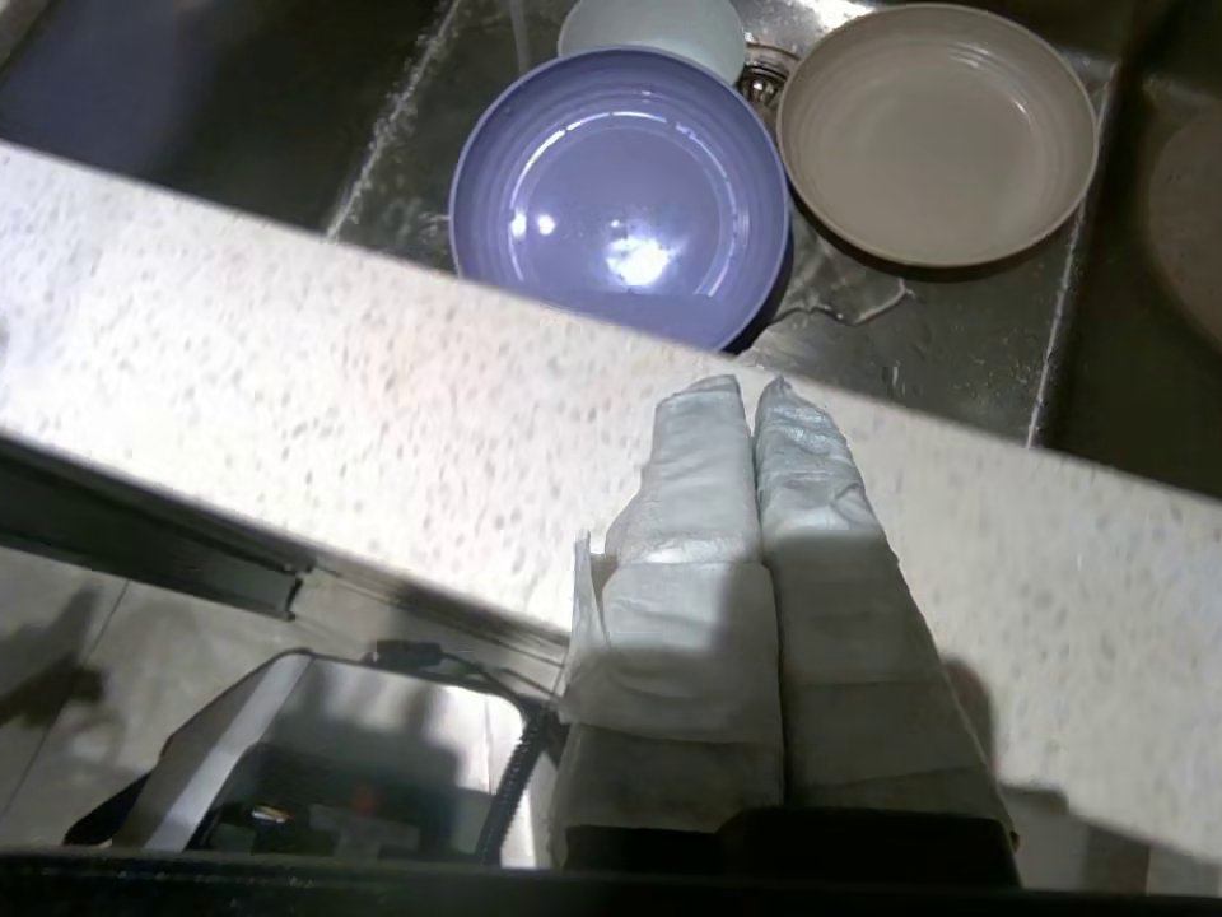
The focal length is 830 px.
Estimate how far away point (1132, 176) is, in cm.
49.1
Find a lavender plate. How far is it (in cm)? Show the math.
Location: (619, 182)
Opposite edges: (469, 139), (788, 230)
Apparent size = sqrt((788 - 469)^2 + (230 - 139)^2) = 332 px
Physical size ≈ 19.1 cm
Distance = focal length * physical size / apparent size = 830 * 19.1 / 332 = 47.8 cm
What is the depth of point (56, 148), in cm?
35.9
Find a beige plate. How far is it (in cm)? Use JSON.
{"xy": [936, 125], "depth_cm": 53.5}
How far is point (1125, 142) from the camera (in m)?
0.509
